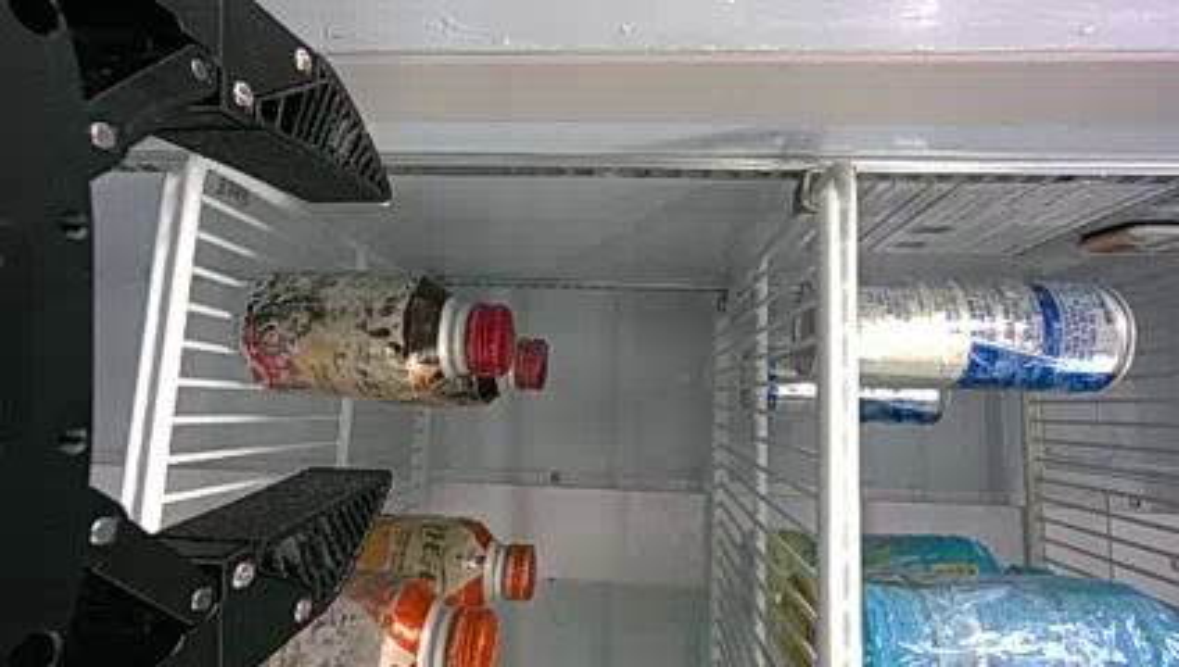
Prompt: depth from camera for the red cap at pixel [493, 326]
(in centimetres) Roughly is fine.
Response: 30 centimetres

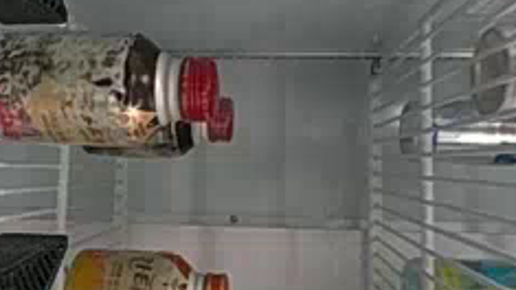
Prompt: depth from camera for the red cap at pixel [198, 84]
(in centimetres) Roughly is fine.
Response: 26 centimetres

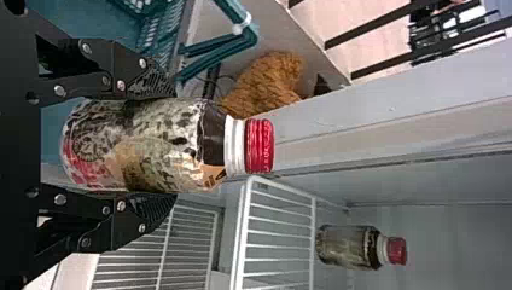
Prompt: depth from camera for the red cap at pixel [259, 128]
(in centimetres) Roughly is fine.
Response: 16 centimetres

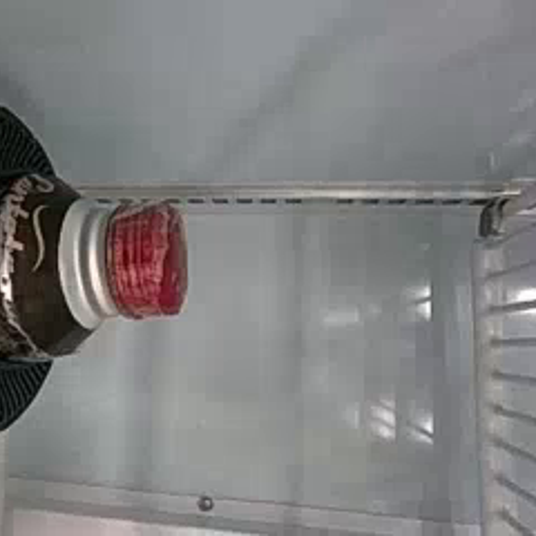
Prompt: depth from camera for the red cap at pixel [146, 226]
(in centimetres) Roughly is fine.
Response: 13 centimetres

